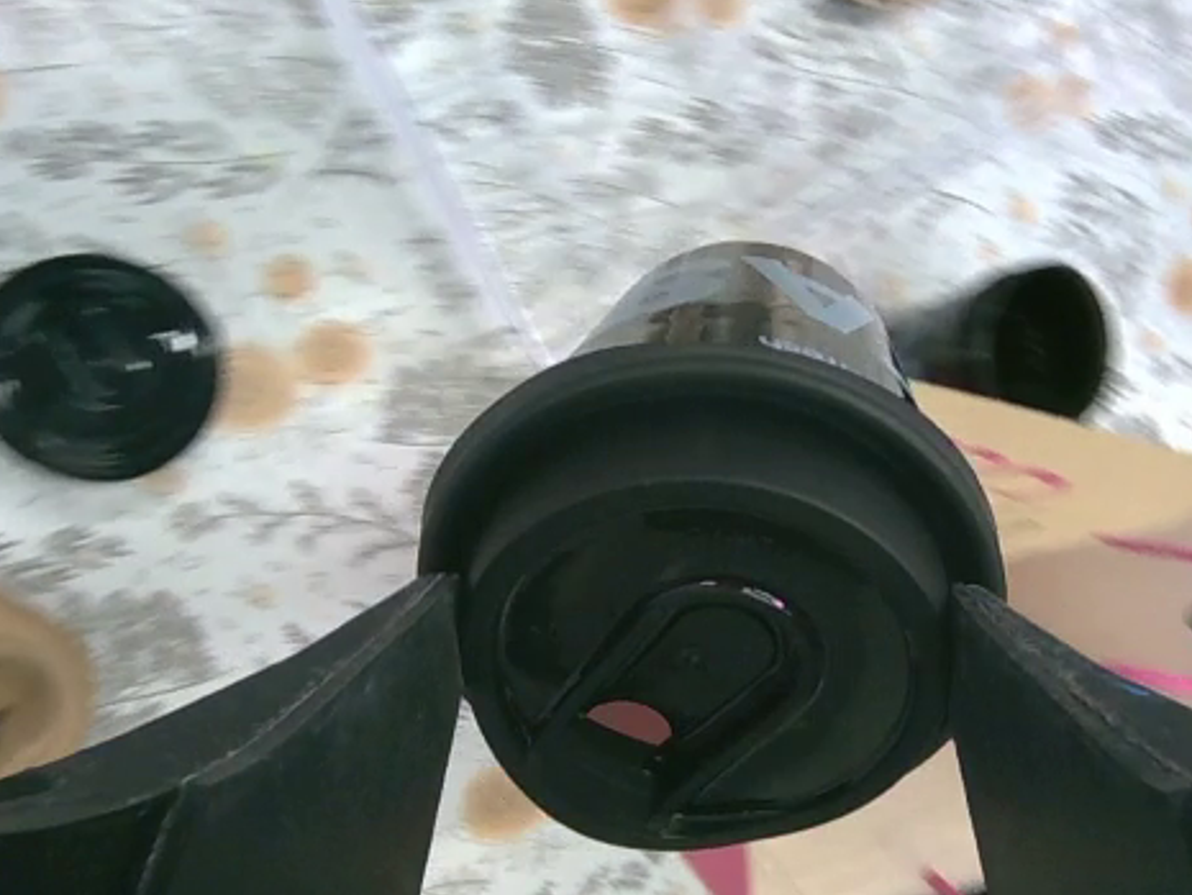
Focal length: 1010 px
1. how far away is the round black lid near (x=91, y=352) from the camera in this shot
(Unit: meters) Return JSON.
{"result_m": 0.399}
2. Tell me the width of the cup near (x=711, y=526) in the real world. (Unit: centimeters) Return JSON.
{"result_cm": 7.7}
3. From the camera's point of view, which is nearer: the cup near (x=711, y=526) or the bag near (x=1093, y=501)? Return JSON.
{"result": "cup"}
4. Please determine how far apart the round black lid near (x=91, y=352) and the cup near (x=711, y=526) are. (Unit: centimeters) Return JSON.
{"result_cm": 37.0}
